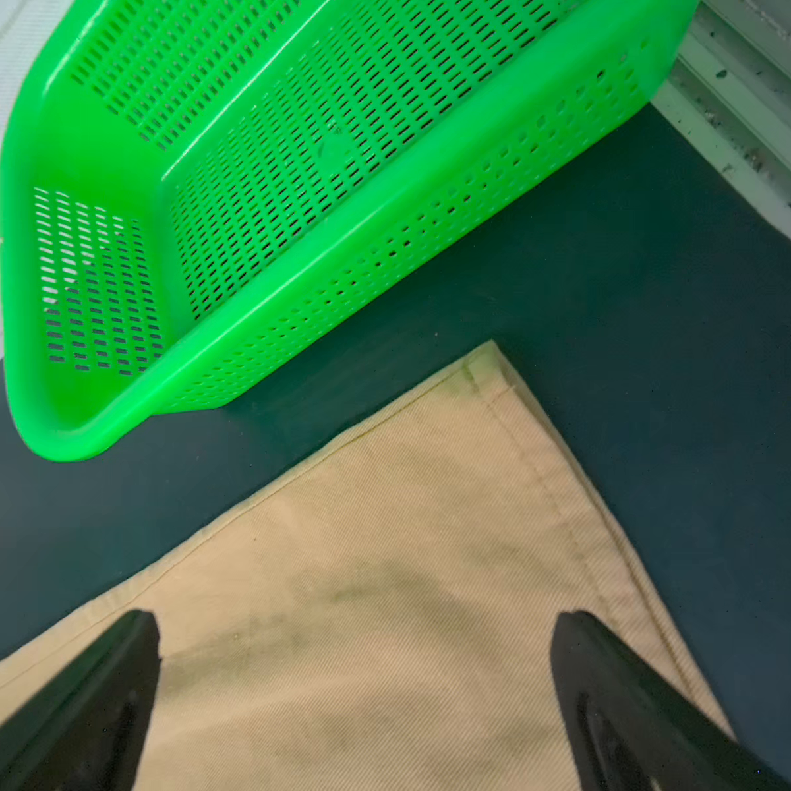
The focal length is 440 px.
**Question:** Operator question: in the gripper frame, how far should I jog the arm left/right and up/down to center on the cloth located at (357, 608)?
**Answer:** Right: 1.0 centimetres; down: 9.8 centimetres.

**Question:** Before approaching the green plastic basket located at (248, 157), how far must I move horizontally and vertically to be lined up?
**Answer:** Left: 6.5 centimetres; up: 8.6 centimetres.

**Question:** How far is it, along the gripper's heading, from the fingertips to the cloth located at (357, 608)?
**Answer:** 8.8 centimetres.

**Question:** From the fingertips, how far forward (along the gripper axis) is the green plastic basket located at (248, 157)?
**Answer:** 28.9 centimetres.

